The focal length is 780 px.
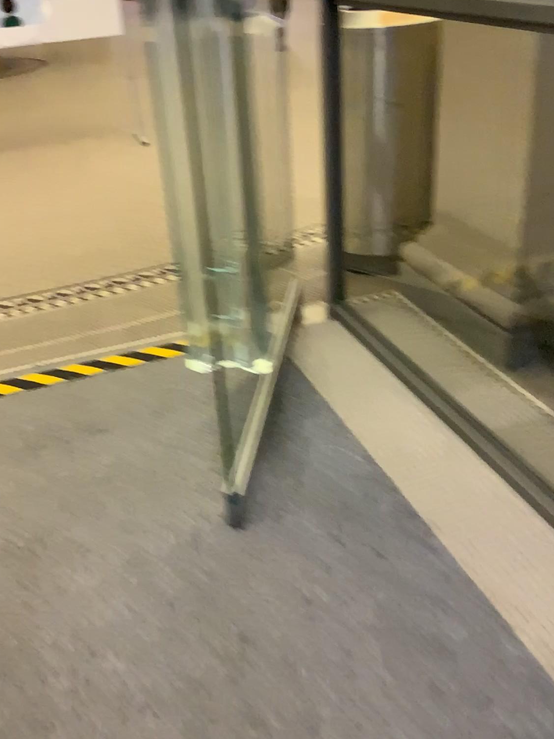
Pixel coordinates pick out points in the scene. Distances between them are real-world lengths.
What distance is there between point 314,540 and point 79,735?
2.23 feet

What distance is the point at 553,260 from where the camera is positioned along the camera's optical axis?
2.50 metres

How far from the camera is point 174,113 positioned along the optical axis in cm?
160

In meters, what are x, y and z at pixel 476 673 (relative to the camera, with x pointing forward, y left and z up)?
(1.56, -0.38, -0.59)

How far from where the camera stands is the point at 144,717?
4.98ft

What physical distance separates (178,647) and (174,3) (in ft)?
4.25

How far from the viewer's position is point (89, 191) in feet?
15.1

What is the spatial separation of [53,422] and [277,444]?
2.39ft

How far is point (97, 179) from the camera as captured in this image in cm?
482

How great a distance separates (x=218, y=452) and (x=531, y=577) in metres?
0.90

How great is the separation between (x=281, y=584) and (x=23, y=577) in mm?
615

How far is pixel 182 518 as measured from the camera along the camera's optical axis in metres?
2.01

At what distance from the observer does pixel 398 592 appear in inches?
69.1

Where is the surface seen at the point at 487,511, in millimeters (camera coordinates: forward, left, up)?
(1967, -518, -348)

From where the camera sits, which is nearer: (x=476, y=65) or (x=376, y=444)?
(x=376, y=444)

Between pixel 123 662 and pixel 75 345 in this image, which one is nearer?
pixel 123 662

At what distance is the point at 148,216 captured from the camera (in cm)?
411

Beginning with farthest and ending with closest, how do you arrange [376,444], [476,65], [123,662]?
[476,65], [376,444], [123,662]

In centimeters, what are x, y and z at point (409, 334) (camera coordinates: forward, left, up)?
(280, -48, 13)

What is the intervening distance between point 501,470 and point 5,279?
2.40 m

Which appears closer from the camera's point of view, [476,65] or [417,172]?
[476,65]

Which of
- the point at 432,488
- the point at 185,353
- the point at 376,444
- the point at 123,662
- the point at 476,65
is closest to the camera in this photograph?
the point at 123,662

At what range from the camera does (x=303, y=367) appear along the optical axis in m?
2.65
